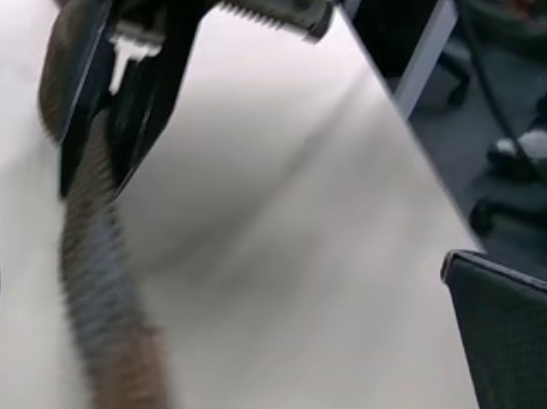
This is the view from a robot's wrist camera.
**Question:** how far between the point at 212,286 and the point at 367,129
Answer in cm.
**Answer:** About 15 cm

**Question:** how far between the point at 227,251 and the point at 128,71
Answer in cm.
**Answer:** About 7 cm

**Question:** how far between the point at 198,347 and the point at 320,325
Answer in cm.
**Answer:** About 4 cm

**Question:** Which has the larger depth value, the point at 198,347 or the point at 227,251?
**Answer:** The point at 227,251

**Question:** What's the extra depth of the point at 367,129 beyond the point at 135,35, in cm?
**Answer:** About 11 cm

**Question:** Looking at this photo, what's the depth of the point at 128,71, in cm?
**Answer:** About 22 cm

**Question:** Compute the depth of the point at 320,325 in camera coordinates. Answer in cm.
**Answer:** About 23 cm

